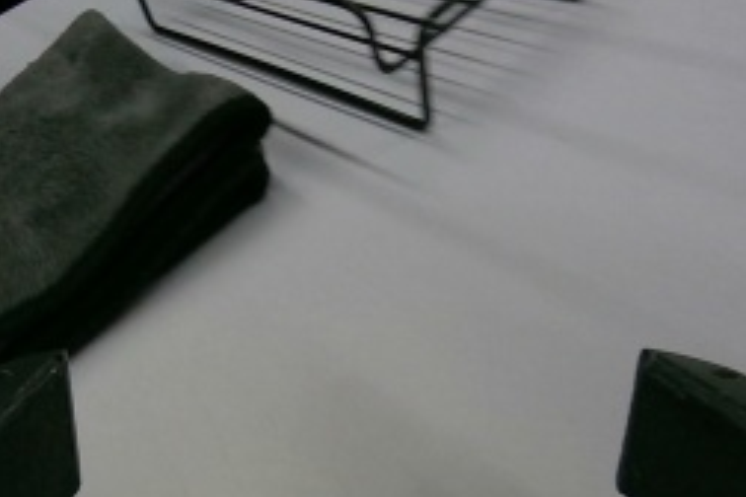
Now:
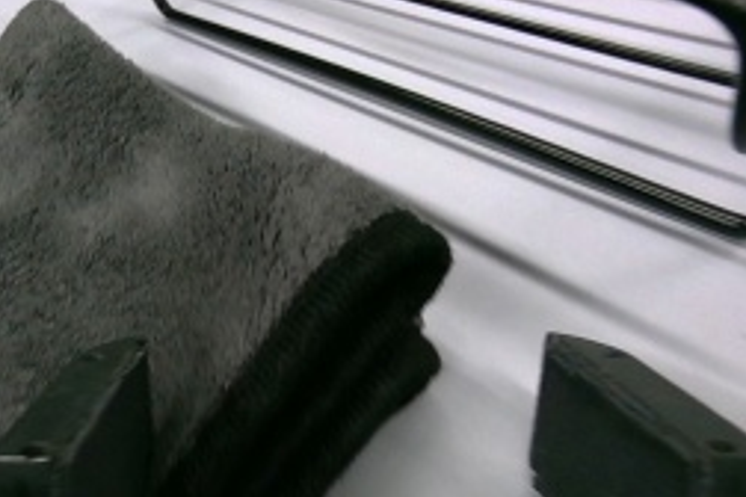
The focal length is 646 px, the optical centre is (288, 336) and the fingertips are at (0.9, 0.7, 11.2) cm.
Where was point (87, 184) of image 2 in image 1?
[108, 103]
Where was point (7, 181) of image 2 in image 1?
[64, 99]
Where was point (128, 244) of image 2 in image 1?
[128, 126]
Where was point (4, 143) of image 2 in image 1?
[64, 82]
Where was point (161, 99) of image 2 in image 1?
[151, 63]
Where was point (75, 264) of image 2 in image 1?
[100, 135]
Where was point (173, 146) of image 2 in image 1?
[155, 86]
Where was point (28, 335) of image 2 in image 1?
[74, 161]
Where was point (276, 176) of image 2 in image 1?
[197, 86]
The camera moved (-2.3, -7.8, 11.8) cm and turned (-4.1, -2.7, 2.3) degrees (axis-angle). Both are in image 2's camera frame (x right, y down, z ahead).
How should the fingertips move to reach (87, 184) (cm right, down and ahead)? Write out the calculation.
Match in image 1: (108, 103)
Lens distortion: small
Corrected for the turn = (108, 103) rotated by (4.1, 2.7, -2.3) degrees = (126, 60)
Disparity in y = 60 - 184 = -124 px
Pixels from centre = 60 - 336 = -276 px
Depth = (focal length × move down - pixels from centre × move ahead) / disparity = (646 × (-7.8) - (-276) × 11.8) / (-124) = (-5038.8 - (-3256.8)) / (-124) = -1782 / (-124) = 14.4 cm
Right of the camera = (x - centre x) × depth / focal length = (87 - 288) × 14.4 / 646 = -4.5 cm
Down from the camera = (y - centre y) × depth / focal length = (184 - 336) × 14.4 / 646 = -3.4 cm
Offset = (right, down, depth) - fingertips = (-4.5, -3.4, 14.4) - (0.9, 0.7, 11.2) = (-5.4, -4.1, 3.2) cm
Between the fingers? no
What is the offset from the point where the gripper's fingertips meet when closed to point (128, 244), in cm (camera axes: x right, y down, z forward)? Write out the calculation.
Match in image 1: (128, 126)
Lens distortion: small
Corrected for the turn = (128, 126) rotated by (4.1, 2.7, -2.3) degrees = (147, 82)
Disparity in y = 82 - 244 = -162 px
Pixels from centre = 82 - 336 = -254 px
Depth = (focal length × move down - pixels from centre × move ahead) / disparity = (646 × (-7.8) - (-254) × 11.8) / (-162) = (-5038.8 - (-2997.2)) / (-162) = -2041.6 / (-162) = 12.6 cm
Right of the camera = (x - centre x) × depth / focal length = (128 - 288) × 12.6 / 646 = -3.1 cm
Down from the camera = (y - centre y) × depth / focal length = (244 - 336) × 12.6 / 646 = -1.8 cm
Offset = (right, down, depth) - fingertips = (-3.1, -1.8, 12.6) - (0.9, 0.7, 11.2) = (-4.0, -2.5, 1.4) cm
Between the fingers? no
